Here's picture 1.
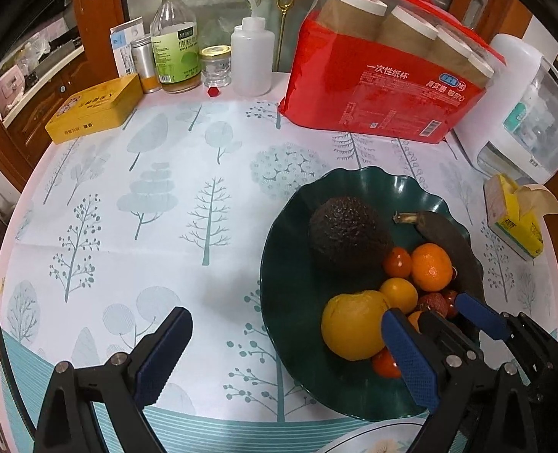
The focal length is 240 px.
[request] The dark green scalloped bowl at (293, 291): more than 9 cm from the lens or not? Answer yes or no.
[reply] yes
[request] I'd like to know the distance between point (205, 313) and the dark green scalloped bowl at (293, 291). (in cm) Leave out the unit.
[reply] 7.3
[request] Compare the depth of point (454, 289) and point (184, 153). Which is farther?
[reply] point (184, 153)
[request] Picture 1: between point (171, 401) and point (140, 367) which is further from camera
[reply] point (171, 401)
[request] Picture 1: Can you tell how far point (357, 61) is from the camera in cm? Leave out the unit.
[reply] 18.3
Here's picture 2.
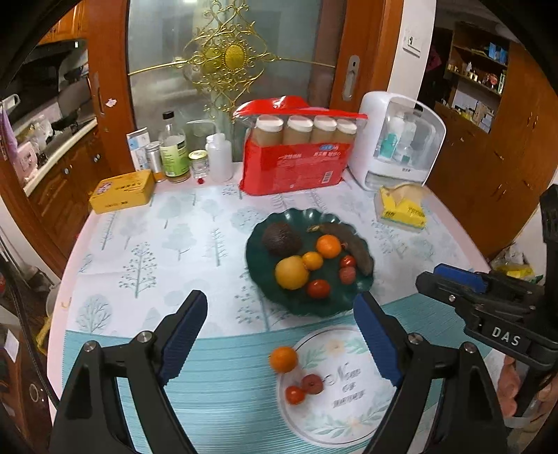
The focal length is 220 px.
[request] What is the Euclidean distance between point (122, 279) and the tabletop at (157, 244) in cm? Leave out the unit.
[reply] 10.5
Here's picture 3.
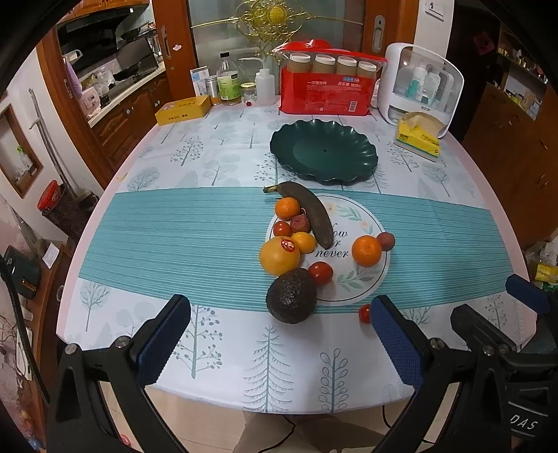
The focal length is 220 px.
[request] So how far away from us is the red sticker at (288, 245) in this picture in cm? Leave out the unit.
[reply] 27.2
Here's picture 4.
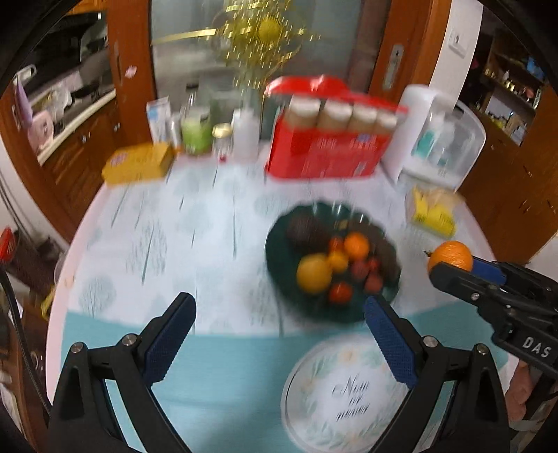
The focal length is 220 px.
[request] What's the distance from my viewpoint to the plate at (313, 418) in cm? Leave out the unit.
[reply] 20.9
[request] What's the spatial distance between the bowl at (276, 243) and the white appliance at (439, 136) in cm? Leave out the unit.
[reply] 54.8
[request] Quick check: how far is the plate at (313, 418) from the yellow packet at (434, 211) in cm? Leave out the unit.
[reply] 47.0
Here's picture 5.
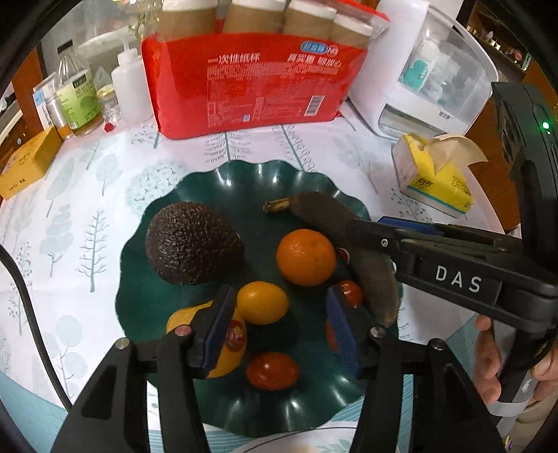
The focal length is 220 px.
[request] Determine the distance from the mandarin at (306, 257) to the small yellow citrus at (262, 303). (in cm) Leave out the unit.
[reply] 4.4
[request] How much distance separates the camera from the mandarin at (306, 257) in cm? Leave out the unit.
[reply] 15.1
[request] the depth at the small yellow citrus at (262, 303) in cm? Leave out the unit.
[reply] 13.7
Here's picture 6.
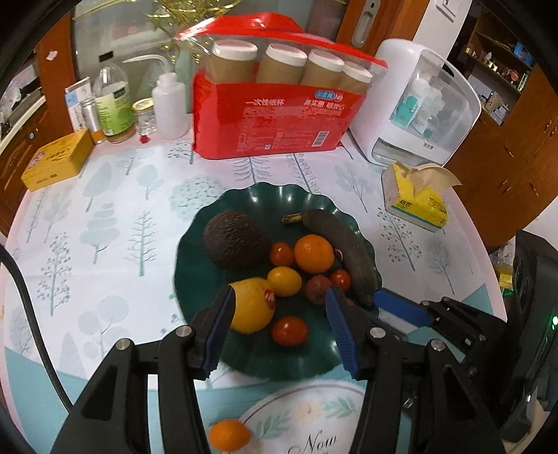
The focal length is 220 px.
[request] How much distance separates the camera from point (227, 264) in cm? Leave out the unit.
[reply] 20.4
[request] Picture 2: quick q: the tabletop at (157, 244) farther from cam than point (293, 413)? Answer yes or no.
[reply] yes
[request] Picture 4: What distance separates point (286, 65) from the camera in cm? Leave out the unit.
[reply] 41.8
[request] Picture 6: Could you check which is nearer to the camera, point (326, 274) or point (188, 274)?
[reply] point (188, 274)
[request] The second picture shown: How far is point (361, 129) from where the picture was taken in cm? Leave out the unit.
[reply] 50.0
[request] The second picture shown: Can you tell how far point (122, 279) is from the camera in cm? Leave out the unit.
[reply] 32.3
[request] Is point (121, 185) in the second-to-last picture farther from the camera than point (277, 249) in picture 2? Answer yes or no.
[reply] no
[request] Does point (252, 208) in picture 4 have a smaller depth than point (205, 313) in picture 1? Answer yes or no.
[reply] no
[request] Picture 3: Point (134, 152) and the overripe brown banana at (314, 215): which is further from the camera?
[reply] point (134, 152)
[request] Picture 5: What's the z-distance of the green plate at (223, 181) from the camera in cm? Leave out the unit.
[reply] 19.8
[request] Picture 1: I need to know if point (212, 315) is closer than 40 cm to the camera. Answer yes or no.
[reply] yes
